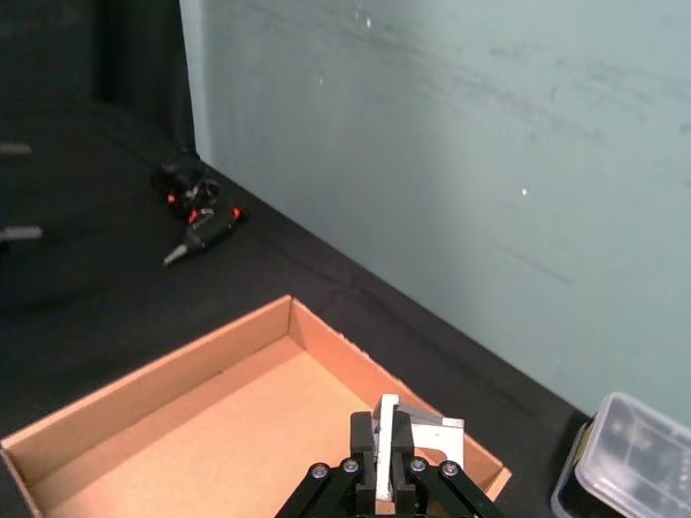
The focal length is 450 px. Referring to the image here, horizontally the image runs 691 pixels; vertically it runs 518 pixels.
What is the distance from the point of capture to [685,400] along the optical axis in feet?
1.827

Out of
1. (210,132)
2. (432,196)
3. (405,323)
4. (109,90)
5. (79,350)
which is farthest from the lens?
(210,132)

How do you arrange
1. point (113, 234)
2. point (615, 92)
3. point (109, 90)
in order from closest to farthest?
point (113, 234) < point (615, 92) < point (109, 90)

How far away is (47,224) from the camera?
0.441m

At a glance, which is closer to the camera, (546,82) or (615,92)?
(615,92)

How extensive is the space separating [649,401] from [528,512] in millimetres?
410

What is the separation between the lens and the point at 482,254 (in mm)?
684

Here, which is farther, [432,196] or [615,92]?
[432,196]

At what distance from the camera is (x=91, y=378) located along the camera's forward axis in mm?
315

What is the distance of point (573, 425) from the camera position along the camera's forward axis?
354 mm

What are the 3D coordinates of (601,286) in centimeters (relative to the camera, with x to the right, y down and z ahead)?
(33.0, 3.6, 57.9)

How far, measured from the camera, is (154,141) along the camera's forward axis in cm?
62.7

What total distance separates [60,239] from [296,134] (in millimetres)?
527

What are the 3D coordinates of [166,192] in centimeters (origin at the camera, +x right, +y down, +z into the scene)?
(-19.9, -7.4, 50.2)

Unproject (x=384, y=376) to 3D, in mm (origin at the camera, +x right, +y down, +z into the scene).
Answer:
(27, 82, 316)

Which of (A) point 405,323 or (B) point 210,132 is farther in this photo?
(B) point 210,132

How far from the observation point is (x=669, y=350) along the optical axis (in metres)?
0.549

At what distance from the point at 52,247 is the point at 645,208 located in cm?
62.5

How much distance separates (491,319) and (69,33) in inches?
32.02

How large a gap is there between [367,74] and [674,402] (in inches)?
24.68

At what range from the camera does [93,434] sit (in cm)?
26.9

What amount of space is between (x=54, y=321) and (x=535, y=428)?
382 mm

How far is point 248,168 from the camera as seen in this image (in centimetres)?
101.9
